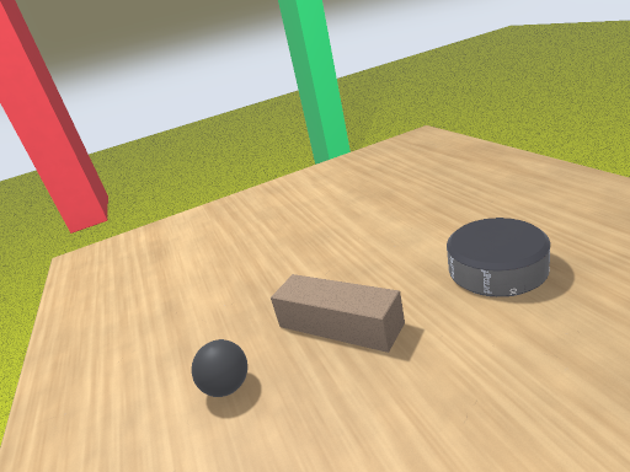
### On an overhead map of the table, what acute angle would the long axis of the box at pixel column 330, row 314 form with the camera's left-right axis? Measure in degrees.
30

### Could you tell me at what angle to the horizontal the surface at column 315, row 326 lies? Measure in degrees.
90

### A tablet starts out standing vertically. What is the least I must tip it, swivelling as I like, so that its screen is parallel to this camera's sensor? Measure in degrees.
28

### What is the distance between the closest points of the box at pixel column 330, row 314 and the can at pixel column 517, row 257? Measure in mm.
64

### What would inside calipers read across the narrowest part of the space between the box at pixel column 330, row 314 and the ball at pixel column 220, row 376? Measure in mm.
52

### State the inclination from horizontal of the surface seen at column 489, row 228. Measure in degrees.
0

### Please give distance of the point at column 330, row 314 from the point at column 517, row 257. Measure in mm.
159

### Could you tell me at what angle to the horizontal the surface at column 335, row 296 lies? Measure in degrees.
0

